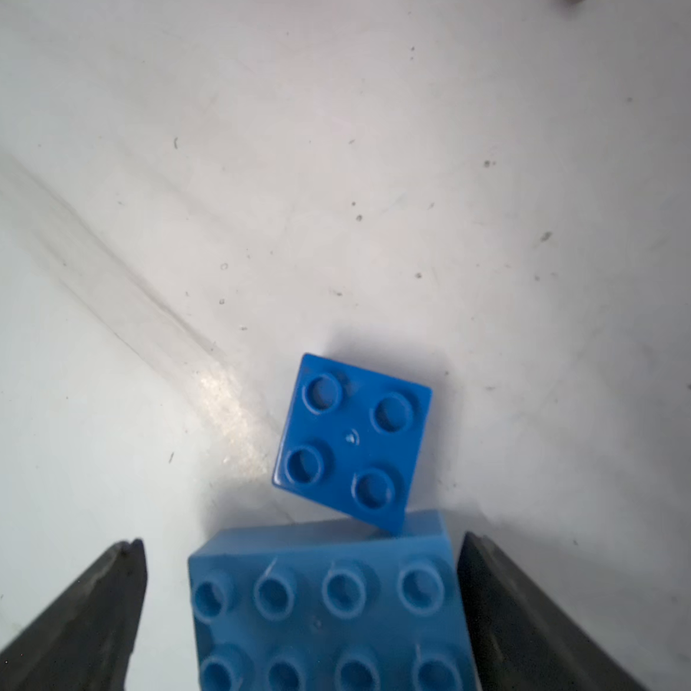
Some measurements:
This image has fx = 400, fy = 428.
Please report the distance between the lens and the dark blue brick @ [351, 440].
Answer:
3.5 in.
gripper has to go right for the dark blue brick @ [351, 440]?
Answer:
Yes.
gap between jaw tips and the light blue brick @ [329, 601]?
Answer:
0.6 in.
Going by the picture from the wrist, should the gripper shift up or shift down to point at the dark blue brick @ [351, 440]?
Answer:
Up.
